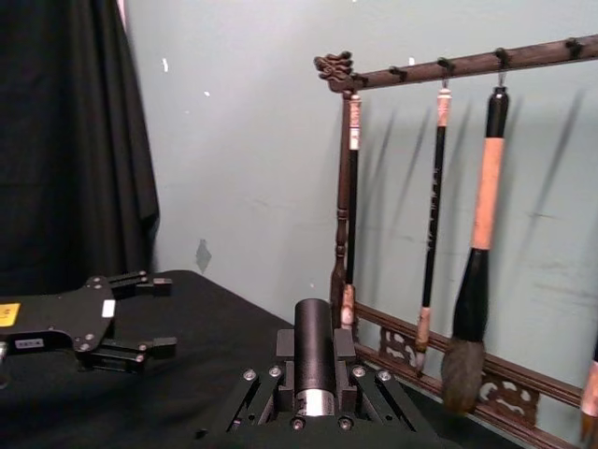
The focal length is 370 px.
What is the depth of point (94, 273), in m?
0.925
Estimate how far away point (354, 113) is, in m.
0.339
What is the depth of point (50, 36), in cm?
81.6
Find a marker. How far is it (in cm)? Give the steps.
Pixel: (315, 347)
Edges: (293, 358), (333, 357)
Span in the image = √((333 - 293)² + (358 - 357)²) = 40 px
Actual span ≈ 1.6 cm
Depth = focal length × actual span / span in the image = 370 × 1.6 / 40 = 14.8 cm
